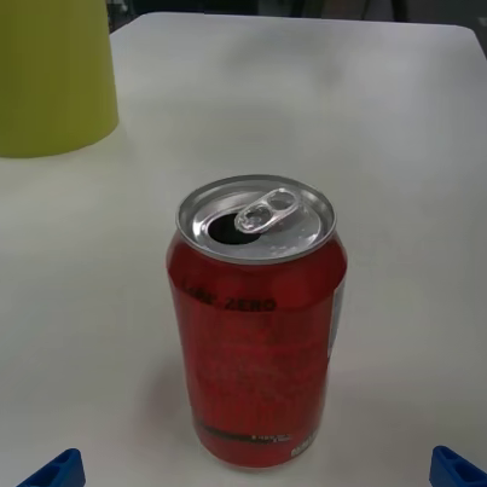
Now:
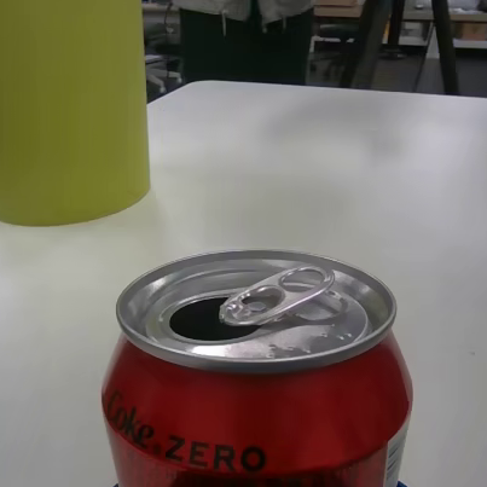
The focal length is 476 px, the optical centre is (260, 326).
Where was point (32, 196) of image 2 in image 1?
[19, 131]
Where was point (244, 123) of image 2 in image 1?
[201, 56]
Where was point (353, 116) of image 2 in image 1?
[303, 46]
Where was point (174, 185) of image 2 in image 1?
[142, 118]
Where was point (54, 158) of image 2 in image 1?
[37, 96]
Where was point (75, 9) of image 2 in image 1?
out of view
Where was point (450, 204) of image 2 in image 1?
[385, 127]
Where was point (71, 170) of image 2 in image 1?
[53, 106]
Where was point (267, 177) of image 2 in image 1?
[226, 107]
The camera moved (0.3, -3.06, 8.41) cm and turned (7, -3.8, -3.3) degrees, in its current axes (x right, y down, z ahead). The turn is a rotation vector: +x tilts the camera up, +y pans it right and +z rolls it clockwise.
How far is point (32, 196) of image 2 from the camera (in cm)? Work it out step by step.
Match in image 1: (19, 131)
Lens distortion: small
With the camera's turn undone = (19, 131) rotated by (-7, 3.8, 3.3) degrees = (75, 189)
Disparity in x = 75 − 32 = 43 px
Pixels from centre = 75 − 260 = -185 px
Depth = (focal length × move right − pixels from centre × move ahead) / disparity = (476 × 0.3 − (-185) × 8.41) / 43 = (142.8 − (-1555.85)) / 43 = 1698.65 / 43 = 39.5 cm
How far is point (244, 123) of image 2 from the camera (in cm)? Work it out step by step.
Match in image 1: (201, 56)
Lens distortion: small
With the camera's turn undone = (201, 56) rotated by (-7, 3.8, 3.3) degrees = (248, 127)
Disparity in x = 248 − 244 = 4 px, too small to triangulate
Depth by eye ≈ 66.9 cm
